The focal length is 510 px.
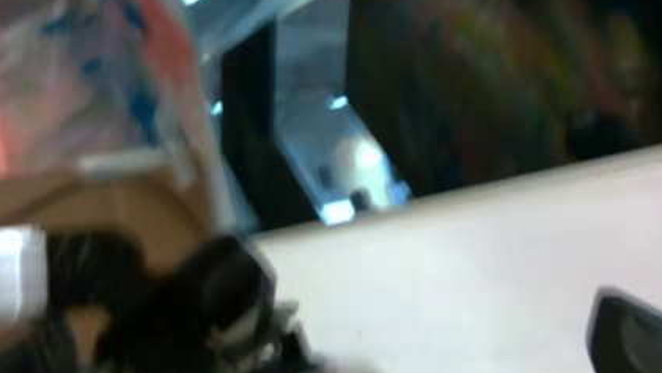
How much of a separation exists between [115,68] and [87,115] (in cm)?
8.0

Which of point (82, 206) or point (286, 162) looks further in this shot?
point (286, 162)

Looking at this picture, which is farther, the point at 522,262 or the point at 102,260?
the point at 522,262

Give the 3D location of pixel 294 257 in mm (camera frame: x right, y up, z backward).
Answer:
(-69, -132, -973)

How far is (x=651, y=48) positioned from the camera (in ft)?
2.06

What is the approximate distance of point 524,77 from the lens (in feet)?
2.43

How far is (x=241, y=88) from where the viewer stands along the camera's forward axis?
122.8cm

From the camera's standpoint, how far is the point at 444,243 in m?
0.76

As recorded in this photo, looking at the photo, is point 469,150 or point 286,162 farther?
point 286,162

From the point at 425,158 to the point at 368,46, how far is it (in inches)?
9.80

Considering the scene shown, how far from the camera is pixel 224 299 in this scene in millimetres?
384

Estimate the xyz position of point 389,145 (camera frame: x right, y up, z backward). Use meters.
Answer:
(0.103, 0.074, -0.910)

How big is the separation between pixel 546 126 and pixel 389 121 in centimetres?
27.9

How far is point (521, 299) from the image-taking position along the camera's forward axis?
678 millimetres

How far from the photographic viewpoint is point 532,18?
73.3cm

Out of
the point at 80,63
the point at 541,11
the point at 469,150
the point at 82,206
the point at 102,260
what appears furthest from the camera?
the point at 469,150

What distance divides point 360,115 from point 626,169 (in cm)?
48.2

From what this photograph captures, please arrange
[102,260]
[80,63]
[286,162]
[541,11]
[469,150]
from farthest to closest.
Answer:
[286,162], [469,150], [541,11], [80,63], [102,260]

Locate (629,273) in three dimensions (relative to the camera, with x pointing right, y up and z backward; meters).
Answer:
(0.341, -0.098, -0.594)

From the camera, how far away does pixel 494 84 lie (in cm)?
77.1

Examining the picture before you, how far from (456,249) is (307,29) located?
0.58 m

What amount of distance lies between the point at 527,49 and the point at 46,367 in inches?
30.25

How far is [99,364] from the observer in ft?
1.14
